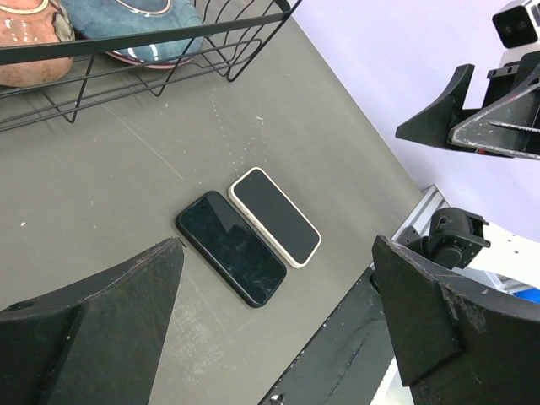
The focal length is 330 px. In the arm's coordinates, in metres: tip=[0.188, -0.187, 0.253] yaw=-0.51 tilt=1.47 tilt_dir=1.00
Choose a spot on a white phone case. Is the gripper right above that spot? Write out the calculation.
White phone case: at (251, 218)
Going straight down, the gripper lands at: (145, 336)
Offset right in the image ~ 0.106 m
Offset up in the image ~ 0.163 m
Image right, in the arm's axes = (cos(yaw), sin(yaw)) = (cos(-0.51), sin(-0.51)) = (0.873, -0.488)
Image up, in the arm's axes = (-sin(yaw), cos(yaw)) = (0.488, 0.873)
Move = offset right * image right + offset up * image up = 0.106 * (0.873, -0.488) + 0.163 * (0.488, 0.873) = (0.172, 0.091) m
Target = tip + move = (0.188, -0.187) + (0.172, 0.091) = (0.360, -0.096) m
Length of the move = sqrt(0.172**2 + 0.091**2) = 0.195 m
Lined up (within 0.02 m)? 0.195 >= 0.02, so no
